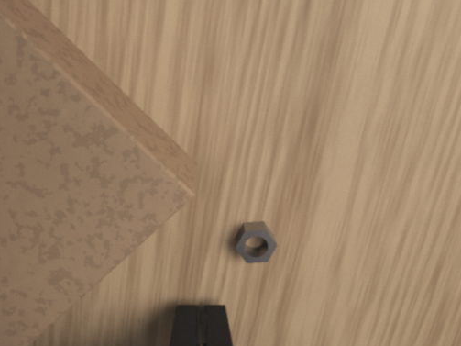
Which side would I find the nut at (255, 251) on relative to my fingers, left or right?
Should be right.

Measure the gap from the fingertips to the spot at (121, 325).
About 3.2 centimetres.

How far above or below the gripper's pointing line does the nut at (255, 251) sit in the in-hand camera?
Shift 3.2 centimetres up to line up.

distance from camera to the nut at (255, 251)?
Close to 14.7 centimetres.

